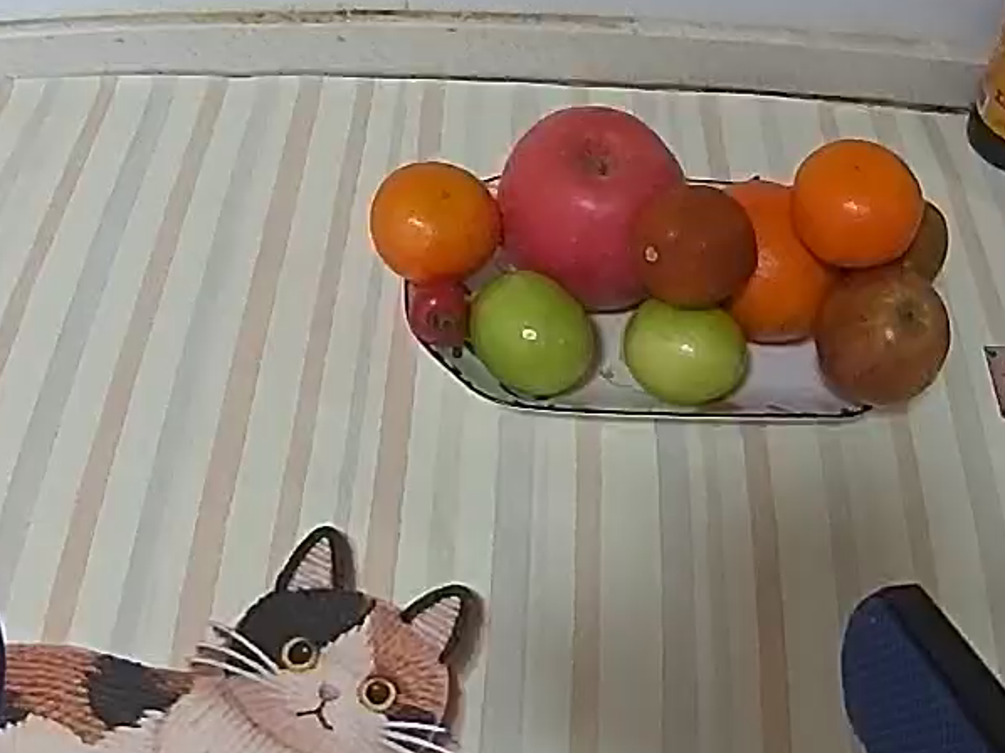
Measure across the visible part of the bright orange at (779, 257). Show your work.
Real span ~ 7.7 cm
Edge pixels: (779, 184), (779, 343)
Span in the image = 343 - 184 = 159 px
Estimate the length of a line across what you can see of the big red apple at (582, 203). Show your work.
Real span ~ 9.0 cm
Edge pixels: (557, 281), (613, 109)
Span in the image = sqrt((613 - 557)**2 + (281 - 109)**2) = 181 px
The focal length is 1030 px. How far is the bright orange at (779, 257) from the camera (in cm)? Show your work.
Distance = focal length * real span / span in the image = 1030 * 7.7 / 159 = 49.9 cm
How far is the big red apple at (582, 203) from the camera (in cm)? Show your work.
Distance = focal length * real span / span in the image = 1030 * 9.0 / 181 = 51.2 cm
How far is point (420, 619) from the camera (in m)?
0.436
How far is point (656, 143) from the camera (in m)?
0.499
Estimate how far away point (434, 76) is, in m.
0.666
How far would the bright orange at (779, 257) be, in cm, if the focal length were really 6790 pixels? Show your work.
Distance = focal length * real span / span in the image = 6790 * 7.7 / 159 = 328.8 cm
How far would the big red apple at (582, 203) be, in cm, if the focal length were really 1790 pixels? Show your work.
Distance = focal length * real span / span in the image = 1790 * 9.0 / 181 = 89.0 cm
